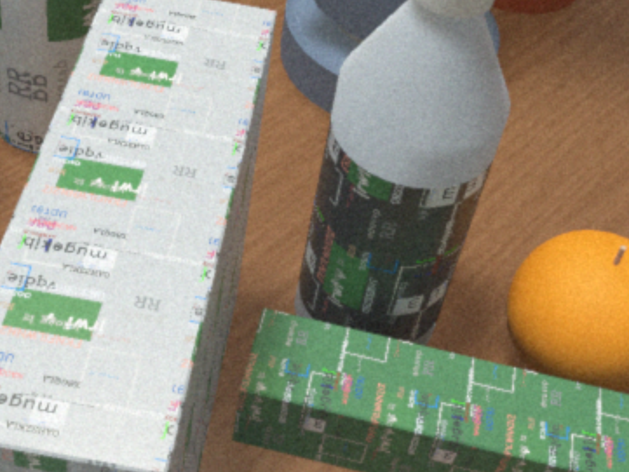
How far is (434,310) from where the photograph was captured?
507mm

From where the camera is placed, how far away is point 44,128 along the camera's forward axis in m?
0.558

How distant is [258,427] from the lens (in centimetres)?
47.3

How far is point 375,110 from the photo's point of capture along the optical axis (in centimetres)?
41.9

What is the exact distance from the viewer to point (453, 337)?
537 millimetres

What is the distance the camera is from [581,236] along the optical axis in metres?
0.504

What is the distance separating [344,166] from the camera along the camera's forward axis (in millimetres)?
444

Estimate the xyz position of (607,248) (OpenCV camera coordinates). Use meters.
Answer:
(0.124, 0.005, 0.495)

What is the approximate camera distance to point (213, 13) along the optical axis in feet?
1.344

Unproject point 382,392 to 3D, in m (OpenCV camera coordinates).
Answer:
(0.027, 0.062, 0.464)

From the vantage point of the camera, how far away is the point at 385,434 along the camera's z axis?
45.9cm
